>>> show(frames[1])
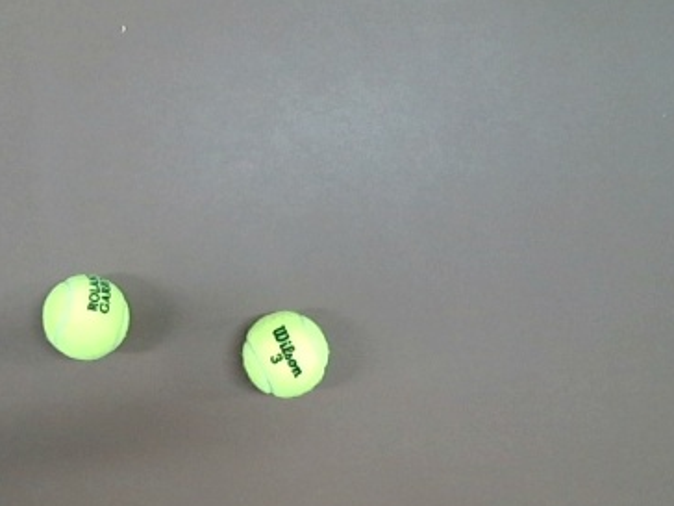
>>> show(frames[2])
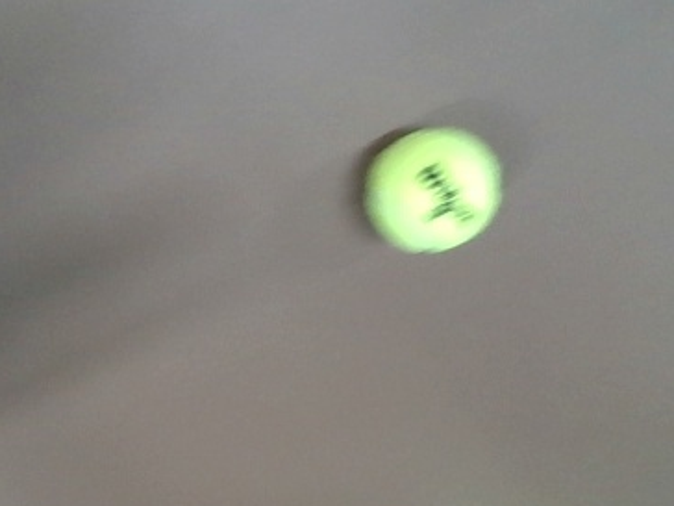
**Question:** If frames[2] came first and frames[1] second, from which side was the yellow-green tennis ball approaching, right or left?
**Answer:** right

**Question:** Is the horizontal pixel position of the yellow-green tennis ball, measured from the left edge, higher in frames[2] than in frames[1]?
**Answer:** yes

